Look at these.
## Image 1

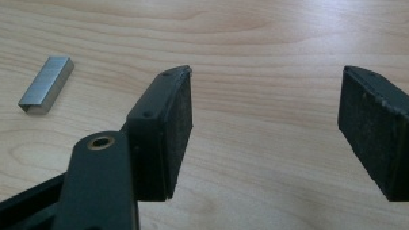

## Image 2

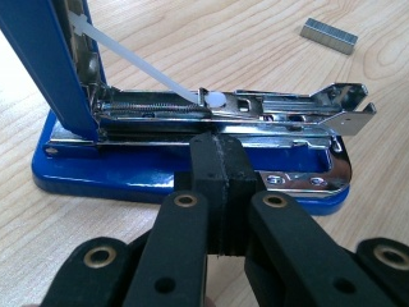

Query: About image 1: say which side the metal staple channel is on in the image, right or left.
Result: left
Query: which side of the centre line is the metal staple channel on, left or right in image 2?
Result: right
